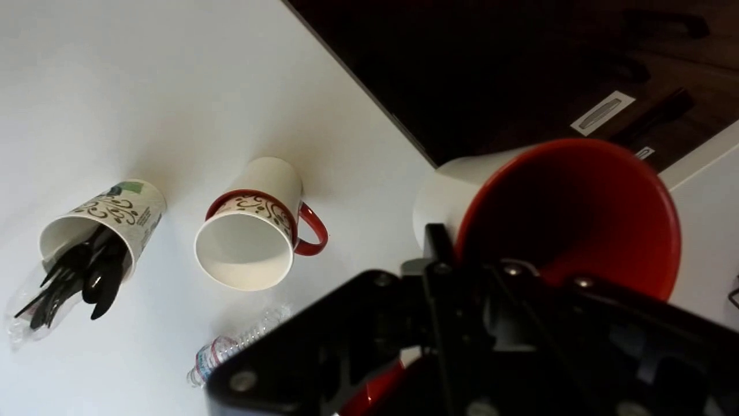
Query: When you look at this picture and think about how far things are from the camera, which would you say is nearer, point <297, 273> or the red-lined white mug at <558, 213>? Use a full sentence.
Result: Between point <297, 273> and the red-lined white mug at <558, 213>, the one more in the foreground is the red-lined white mug at <558, 213>.
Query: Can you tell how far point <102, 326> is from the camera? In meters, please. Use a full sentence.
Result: The estimated depth of point <102, 326> from the camera is 0.605 meters.
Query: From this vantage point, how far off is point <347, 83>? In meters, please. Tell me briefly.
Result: In camera coordinates, point <347, 83> has a depth of 0.453 meters.
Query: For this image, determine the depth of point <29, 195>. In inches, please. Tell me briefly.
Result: The depth of point <29, 195> is 19.9 inches.
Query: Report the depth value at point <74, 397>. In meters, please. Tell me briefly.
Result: Point <74, 397> lies at roughly 0.670 meters from the camera.
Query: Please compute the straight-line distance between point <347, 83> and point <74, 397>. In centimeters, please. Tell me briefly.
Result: Between point <347, 83> and point <74, 397>, the distance is 65.5 centimeters.
